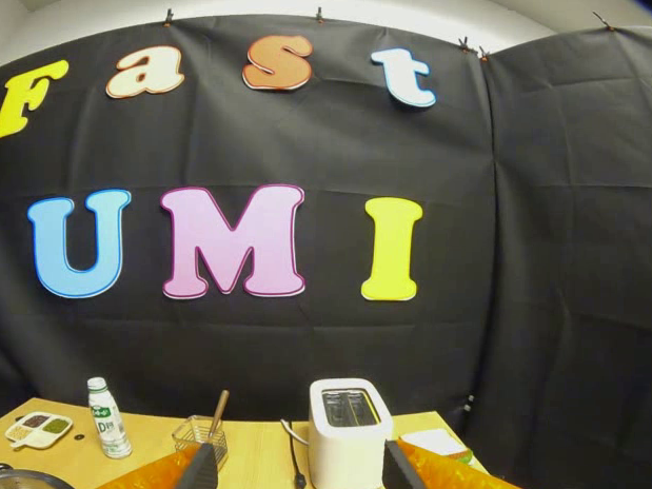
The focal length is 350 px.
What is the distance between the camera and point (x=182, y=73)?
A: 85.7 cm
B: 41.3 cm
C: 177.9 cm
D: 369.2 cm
A
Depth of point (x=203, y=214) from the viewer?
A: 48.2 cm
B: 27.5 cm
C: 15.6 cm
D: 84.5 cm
D
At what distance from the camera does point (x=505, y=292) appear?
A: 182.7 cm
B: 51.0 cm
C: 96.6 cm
C
